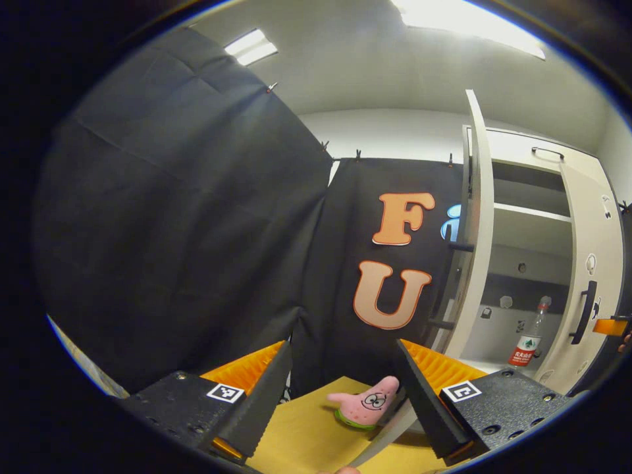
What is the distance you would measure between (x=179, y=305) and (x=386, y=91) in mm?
2248

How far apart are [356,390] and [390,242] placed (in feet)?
2.725

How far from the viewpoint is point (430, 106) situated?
1358 mm

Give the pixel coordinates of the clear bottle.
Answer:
[527, 332]

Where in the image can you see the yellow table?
(306, 438)

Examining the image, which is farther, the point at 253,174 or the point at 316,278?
the point at 316,278

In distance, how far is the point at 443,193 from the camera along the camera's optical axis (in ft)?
2.642

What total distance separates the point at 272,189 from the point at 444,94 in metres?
1.738

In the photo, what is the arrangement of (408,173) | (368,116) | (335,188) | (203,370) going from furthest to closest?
(368,116) → (335,188) → (408,173) → (203,370)

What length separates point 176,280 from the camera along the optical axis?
0.488m

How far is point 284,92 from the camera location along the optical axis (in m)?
1.875

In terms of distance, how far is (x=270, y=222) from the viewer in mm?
783

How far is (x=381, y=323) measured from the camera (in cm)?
78.6

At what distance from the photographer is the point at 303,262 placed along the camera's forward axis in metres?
0.925

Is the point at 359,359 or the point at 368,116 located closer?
the point at 359,359

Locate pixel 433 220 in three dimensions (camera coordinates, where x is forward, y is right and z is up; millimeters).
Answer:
(794, 497, 80)

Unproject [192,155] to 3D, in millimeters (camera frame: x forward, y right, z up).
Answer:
(479, -357, 256)

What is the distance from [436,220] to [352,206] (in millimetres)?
414

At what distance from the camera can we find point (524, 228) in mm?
342

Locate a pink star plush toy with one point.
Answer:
(363, 403)
